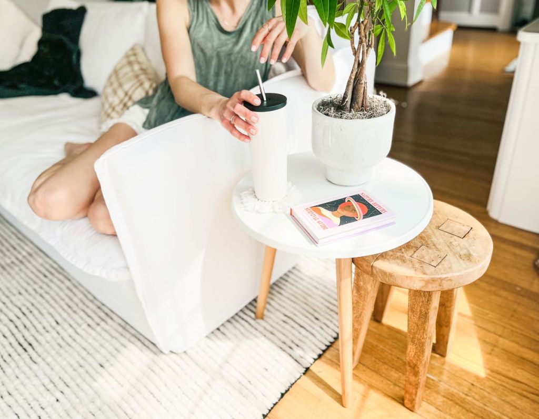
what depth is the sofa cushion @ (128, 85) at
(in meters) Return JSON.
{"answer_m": 1.91}
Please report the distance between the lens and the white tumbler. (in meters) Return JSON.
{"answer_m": 1.21}
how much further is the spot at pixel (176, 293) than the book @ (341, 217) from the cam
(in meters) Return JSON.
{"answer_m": 0.20}
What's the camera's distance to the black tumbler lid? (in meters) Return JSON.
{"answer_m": 1.18}
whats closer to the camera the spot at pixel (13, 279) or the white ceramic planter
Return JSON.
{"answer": "white ceramic planter"}
